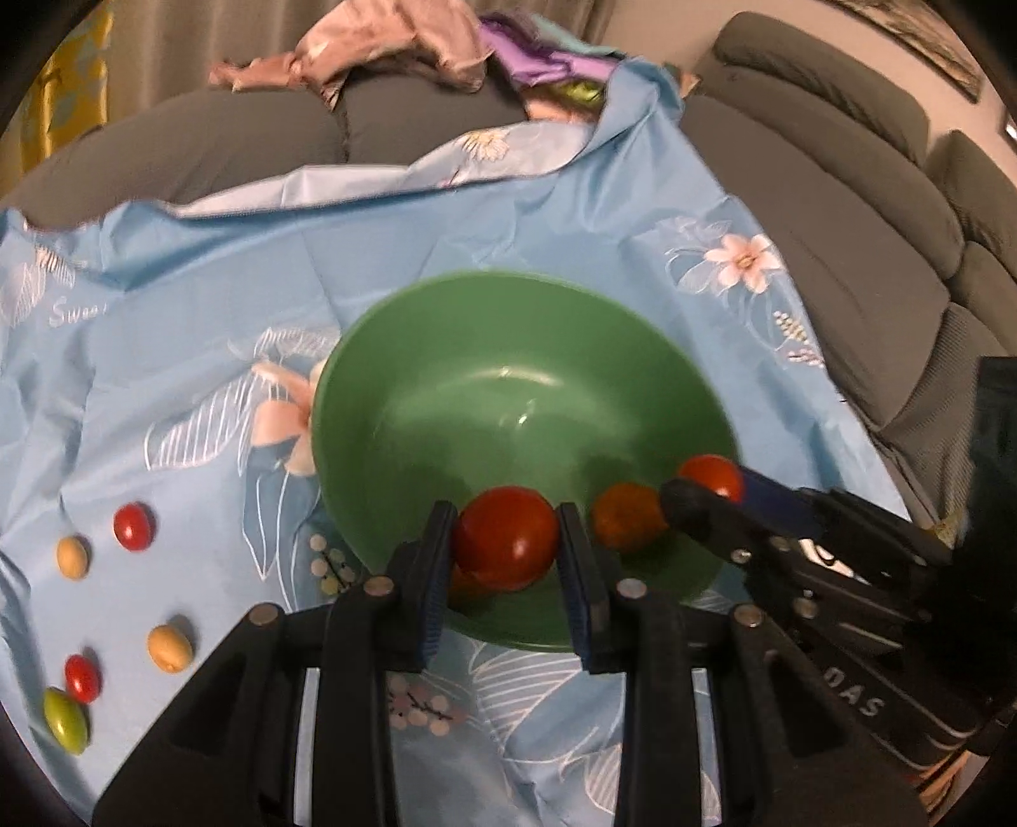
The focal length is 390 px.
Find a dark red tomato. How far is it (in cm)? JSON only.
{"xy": [506, 532], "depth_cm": 10.0}
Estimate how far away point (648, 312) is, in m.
0.398
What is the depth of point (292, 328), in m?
0.263
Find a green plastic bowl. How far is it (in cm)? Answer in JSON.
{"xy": [468, 383], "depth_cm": 25.3}
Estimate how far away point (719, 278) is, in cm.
46.7
